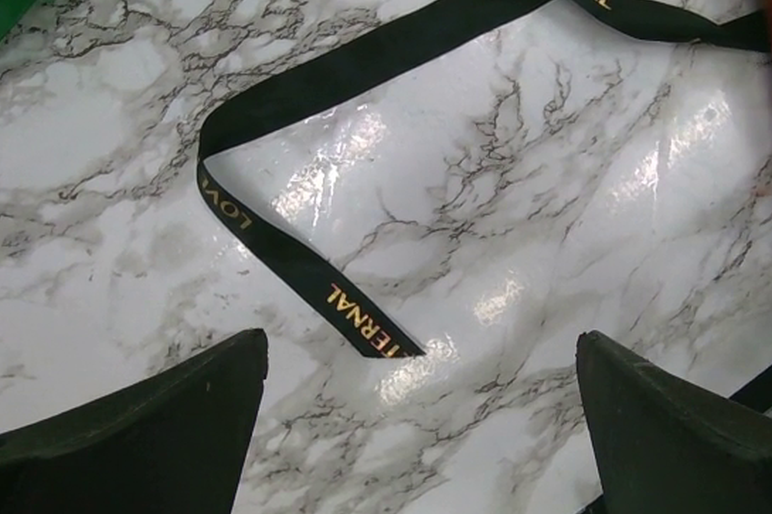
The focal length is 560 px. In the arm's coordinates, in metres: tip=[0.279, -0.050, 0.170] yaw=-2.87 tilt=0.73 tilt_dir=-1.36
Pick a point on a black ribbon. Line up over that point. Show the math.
Black ribbon: pixel (369, 61)
Where the gripper would land: (415, 266)
Error right in the picture ≈ -0.022 m
Error up in the picture ≈ 0.106 m
Picture right, in the arm's axes = (cos(yaw), sin(yaw)) = (cos(-2.87), sin(-2.87)) = (-0.963, -0.268)
Picture up, in the arm's axes = (-sin(yaw), cos(yaw)) = (0.268, -0.963)
Move = error right × picture right + error up × picture up = -0.022 × (-0.963, -0.268) + 0.106 × (0.268, -0.963) = (0.050, -0.096) m
Goal = tip + move = (0.279, -0.050) + (0.050, -0.096) = (0.329, -0.146) m
Length of the move = √(0.050² + (-0.096)²) = 0.108 m
Already lined up (within 0.02 m)? 0.108 ≥ 0.02, so no
